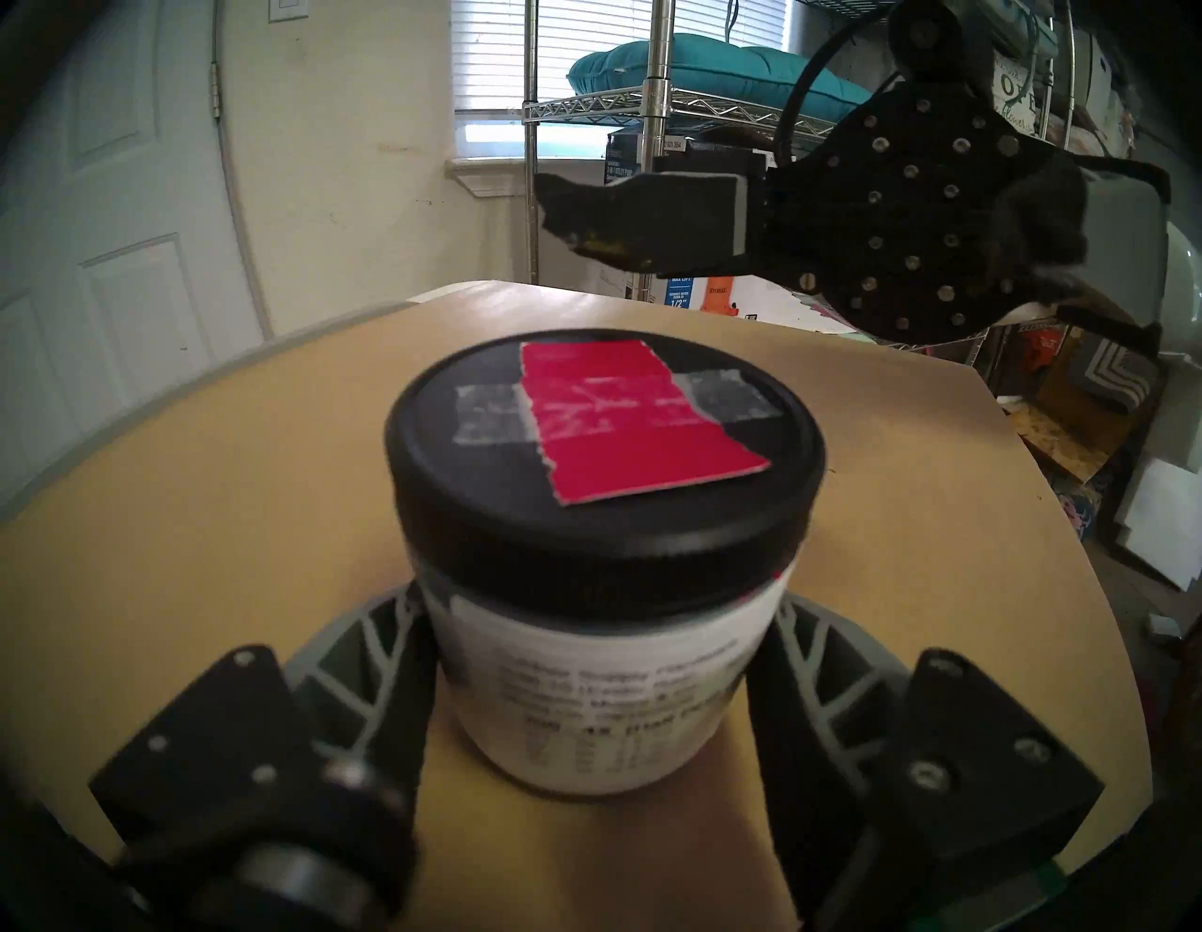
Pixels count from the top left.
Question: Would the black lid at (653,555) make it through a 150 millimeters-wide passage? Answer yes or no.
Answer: yes

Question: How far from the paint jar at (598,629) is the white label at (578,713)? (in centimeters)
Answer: about 2.0 centimeters

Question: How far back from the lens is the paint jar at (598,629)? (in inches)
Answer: about 2.4 inches

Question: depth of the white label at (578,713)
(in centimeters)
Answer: about 7.1 centimeters

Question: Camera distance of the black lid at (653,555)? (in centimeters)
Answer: about 5.5 centimeters

